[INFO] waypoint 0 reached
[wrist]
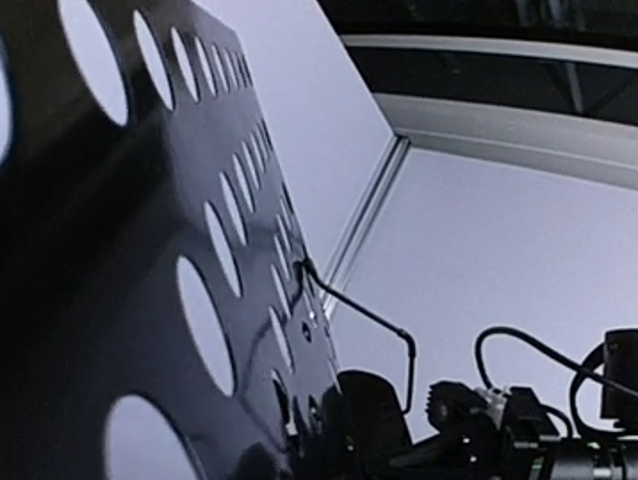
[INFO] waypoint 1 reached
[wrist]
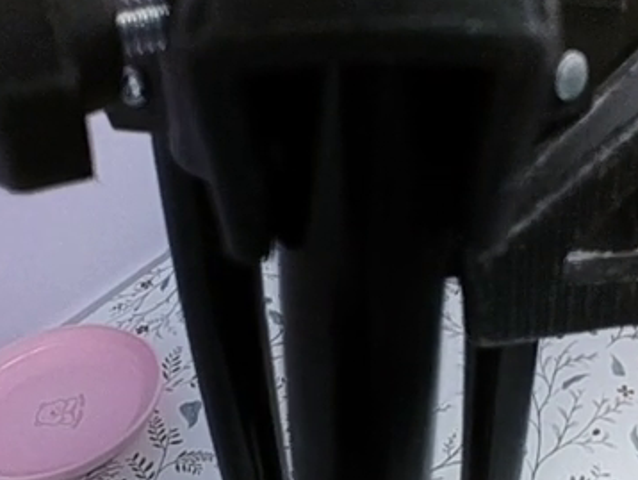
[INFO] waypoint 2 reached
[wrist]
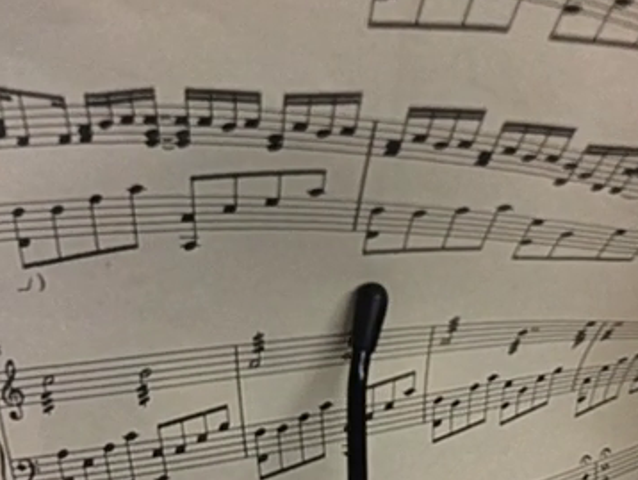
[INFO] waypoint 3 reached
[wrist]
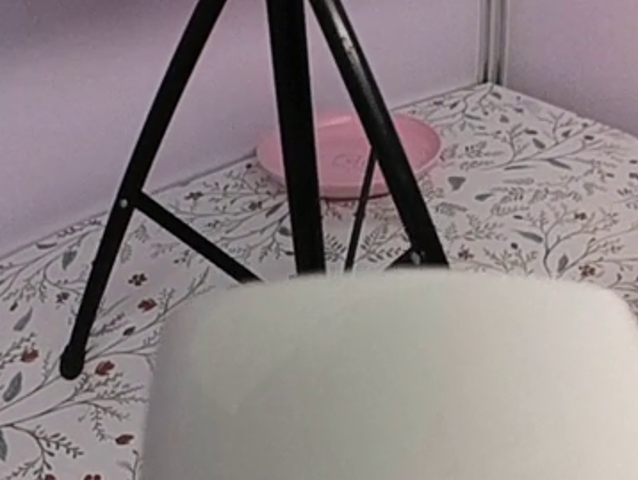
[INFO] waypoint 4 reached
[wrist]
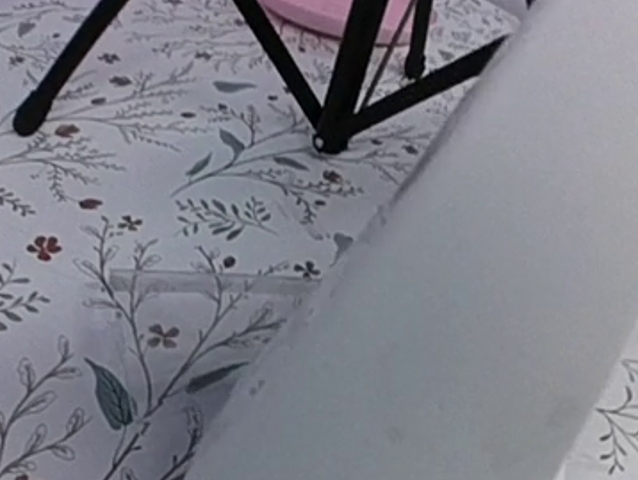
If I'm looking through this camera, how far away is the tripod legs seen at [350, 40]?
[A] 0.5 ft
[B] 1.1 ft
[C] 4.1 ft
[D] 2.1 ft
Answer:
B
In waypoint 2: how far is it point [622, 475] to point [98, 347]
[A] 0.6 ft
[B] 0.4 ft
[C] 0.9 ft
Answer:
B
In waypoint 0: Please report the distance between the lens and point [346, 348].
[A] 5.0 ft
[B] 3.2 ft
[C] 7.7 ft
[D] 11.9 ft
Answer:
B
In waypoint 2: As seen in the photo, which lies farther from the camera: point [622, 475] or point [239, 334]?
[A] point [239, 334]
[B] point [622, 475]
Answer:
B
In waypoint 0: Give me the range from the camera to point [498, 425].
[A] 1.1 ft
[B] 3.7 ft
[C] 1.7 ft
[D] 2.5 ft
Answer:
A
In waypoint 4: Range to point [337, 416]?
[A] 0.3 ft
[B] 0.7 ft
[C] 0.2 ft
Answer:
A
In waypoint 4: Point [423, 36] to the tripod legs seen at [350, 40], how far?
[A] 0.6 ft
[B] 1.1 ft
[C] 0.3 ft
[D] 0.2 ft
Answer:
A
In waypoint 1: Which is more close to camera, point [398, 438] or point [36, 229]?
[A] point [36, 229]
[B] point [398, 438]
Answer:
B
